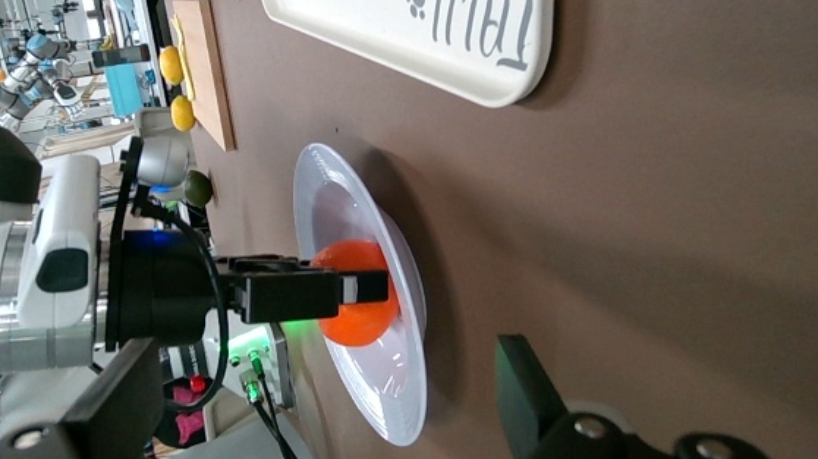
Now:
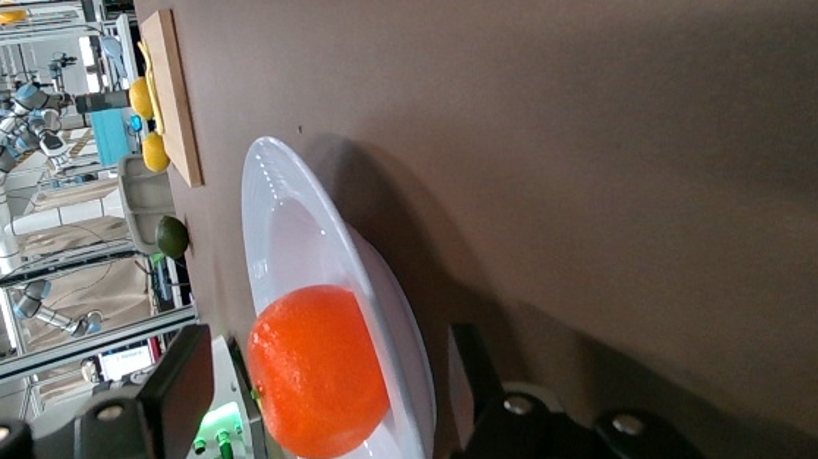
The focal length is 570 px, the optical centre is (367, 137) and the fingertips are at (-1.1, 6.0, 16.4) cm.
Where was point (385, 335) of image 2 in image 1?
[399, 269]
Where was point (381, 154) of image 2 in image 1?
[397, 160]
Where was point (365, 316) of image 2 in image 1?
[390, 258]
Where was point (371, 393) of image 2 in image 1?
[389, 304]
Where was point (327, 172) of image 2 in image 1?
[358, 163]
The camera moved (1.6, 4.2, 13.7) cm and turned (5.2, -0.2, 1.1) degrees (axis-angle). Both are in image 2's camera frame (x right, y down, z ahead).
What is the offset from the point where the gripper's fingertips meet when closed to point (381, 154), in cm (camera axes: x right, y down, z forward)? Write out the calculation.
Same point in image 1: (397, 160)
Lens distortion: small
With the camera's turn undone = (397, 160) rotated by (-5.2, 0.2, -1.1) degrees = (400, 212)
Shift in y = 212 - 154 = 58 px
Pixels from centre = 212 - 137 = 75 px
Depth = (focal length · move down - pixels from centre · move ahead) / shift = (570 · 4.2 - 75 · 13.7) / 58 = (2394 - 1027.5) / 58 = 1366.5 / 58 = 23.6 cm
Right of the camera = (x - centre x) · depth / focal length = (381 - 367) · 23.6 / 570 = 0.6 cm
Down from the camera = (y - centre y) · depth / focal length = (154 - 137) · 23.6 / 570 = 0.7 cm
From the fingertips = (right, down, depth) - fingertips = (0.6, 0.7, 23.6) - (-1.1, 6.0, 16.4) = (1.7, -5.3, 7.2) cm
Between the fingers? no
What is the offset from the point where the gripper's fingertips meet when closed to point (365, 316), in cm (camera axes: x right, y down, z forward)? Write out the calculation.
Same point in image 1: (390, 258)
Lens distortion: small
With the camera's turn undone = (390, 258) rotated by (-5.2, 0.2, -1.1) degrees = (395, 313)
Shift in x = 395 - 365 = 30 px
Pixels from centre = 395 - 367 = 28 px
Depth = (focal length · move right - pixels from centre · move ahead) / shift = (570 · 1.6 - 28 · 13.7) / 30 = (912 - 383.6) / 30 = 528.4 / 30 = 17.6 cm
Right of the camera = (x - centre x) · depth / focal length = (365 - 367) · 17.6 / 570 = -0.1 cm
Down from the camera = (y - centre y) · depth / focal length = (316 - 137) · 17.6 / 570 = 5.5 cm
From the fingertips = (right, down, depth) - fingertips = (-0.1, 5.5, 17.6) - (-1.1, 6.0, 16.4) = (1.0, -0.5, 1.2) cm
Between the fingers? maybe
